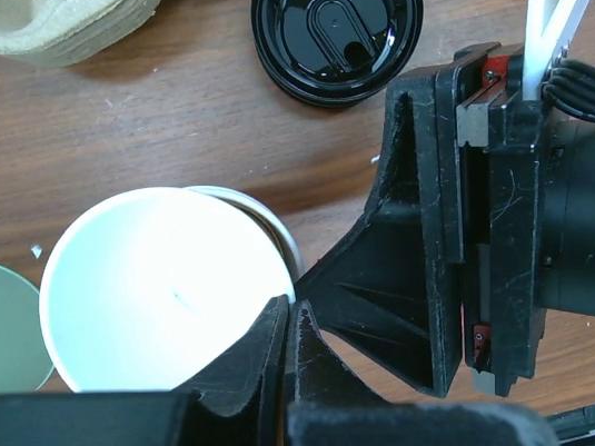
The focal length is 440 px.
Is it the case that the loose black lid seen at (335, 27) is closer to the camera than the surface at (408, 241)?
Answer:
No
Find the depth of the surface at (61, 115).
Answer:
Approximately 27.7cm
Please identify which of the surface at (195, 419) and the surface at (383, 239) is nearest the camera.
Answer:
The surface at (195, 419)
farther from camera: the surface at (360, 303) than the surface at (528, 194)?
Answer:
Yes
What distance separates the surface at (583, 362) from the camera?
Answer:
Approximately 32.4cm
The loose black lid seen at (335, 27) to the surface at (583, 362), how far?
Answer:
Approximately 30.8cm
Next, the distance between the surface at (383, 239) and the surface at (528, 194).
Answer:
Approximately 5.2cm
